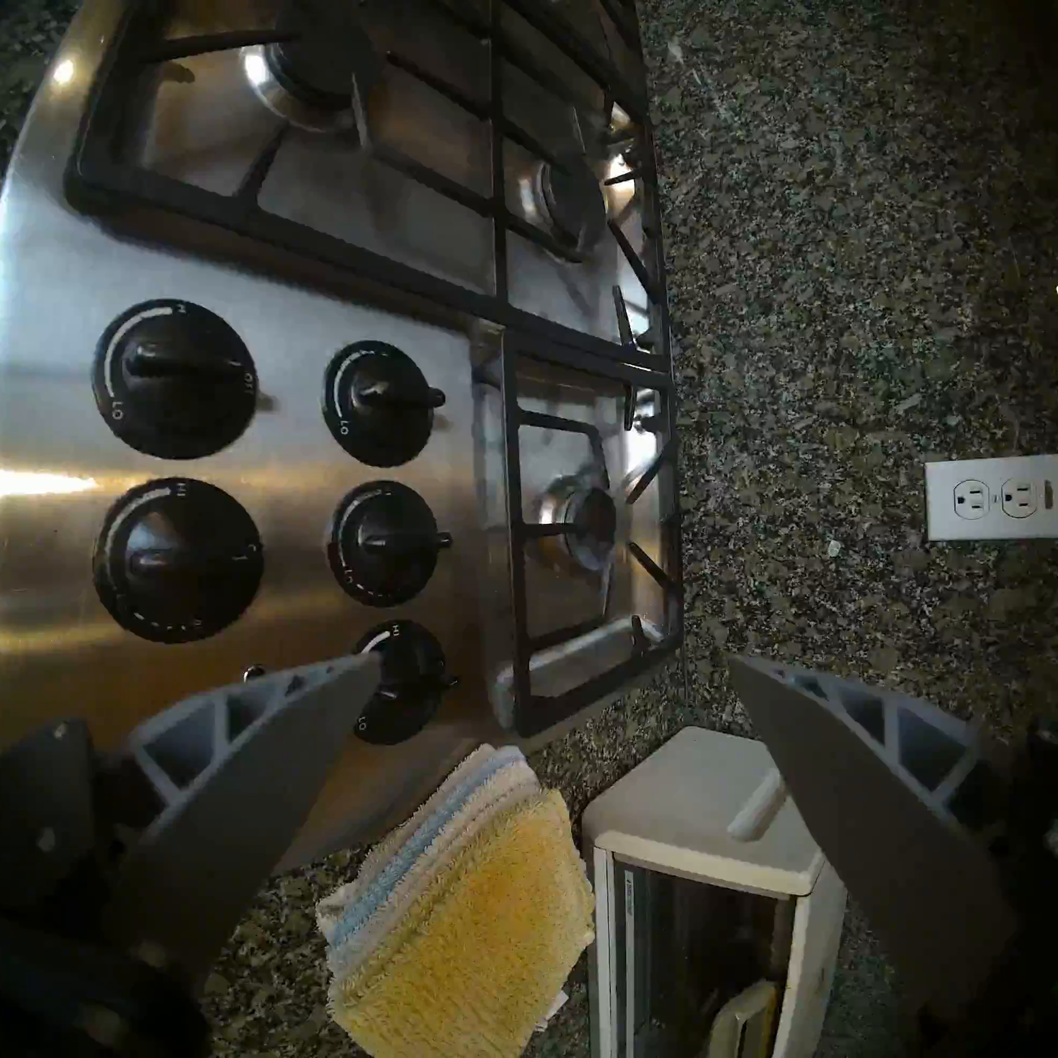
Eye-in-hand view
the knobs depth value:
195 millimeters.
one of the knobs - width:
68 millimeters.
